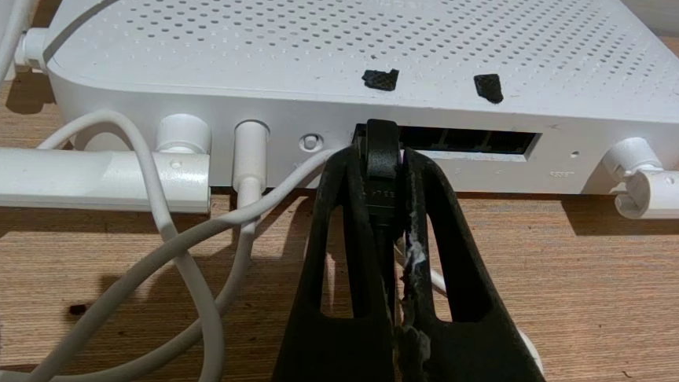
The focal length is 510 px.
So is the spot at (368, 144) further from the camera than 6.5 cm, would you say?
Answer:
yes
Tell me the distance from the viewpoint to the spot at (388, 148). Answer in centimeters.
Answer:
approximately 11.2 cm
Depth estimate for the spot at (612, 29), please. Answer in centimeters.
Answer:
approximately 17.8 cm
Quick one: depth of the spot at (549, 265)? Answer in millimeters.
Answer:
approximately 154 mm
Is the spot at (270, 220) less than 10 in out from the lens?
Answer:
yes
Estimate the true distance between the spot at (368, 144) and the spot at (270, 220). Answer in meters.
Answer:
approximately 0.047 m
